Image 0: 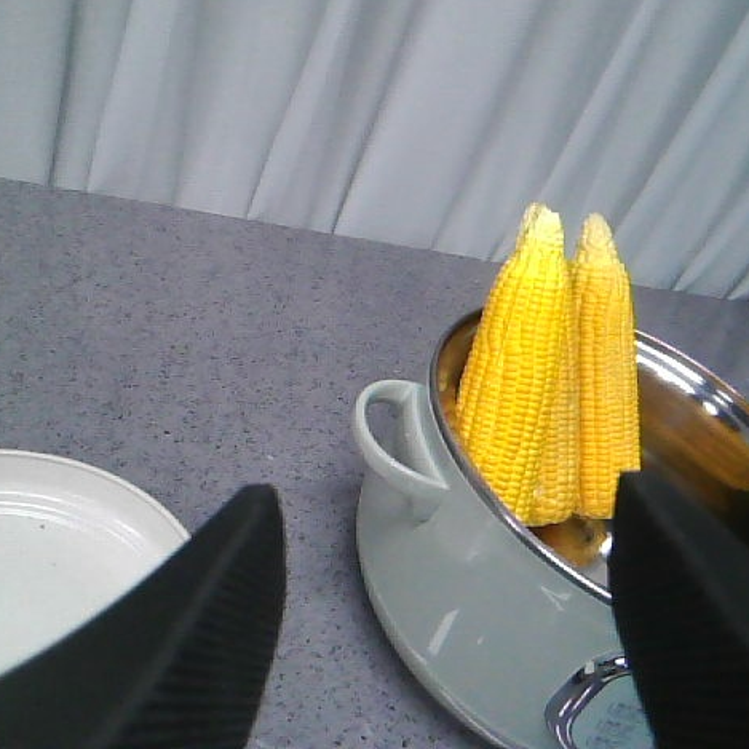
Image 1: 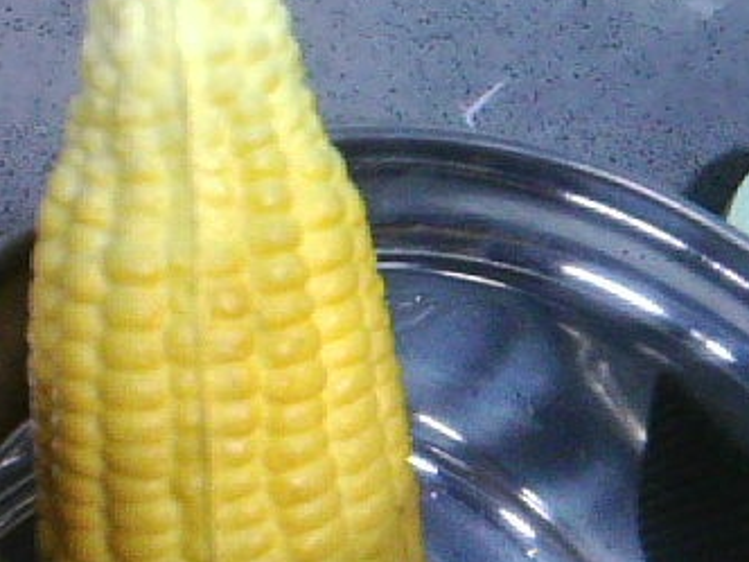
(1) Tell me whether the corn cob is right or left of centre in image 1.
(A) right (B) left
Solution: (B)
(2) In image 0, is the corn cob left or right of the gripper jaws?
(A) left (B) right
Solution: (B)
